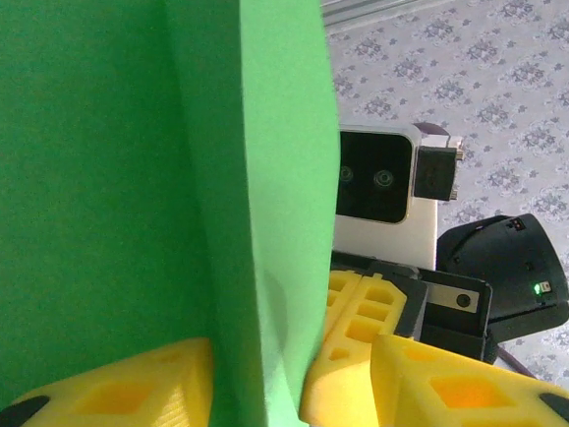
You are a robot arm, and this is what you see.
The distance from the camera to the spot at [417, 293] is 14.6 centimetres.
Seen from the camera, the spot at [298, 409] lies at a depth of 10.8 centimetres.
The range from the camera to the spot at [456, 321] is 17.6 centimetres.
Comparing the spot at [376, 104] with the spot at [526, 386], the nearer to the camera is the spot at [526, 386].
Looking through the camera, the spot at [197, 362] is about 7.9 centimetres away.
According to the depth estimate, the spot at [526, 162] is 63.3 centimetres from the camera.
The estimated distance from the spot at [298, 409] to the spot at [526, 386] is 6.3 centimetres.
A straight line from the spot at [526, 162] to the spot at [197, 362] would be 70.4 centimetres long.
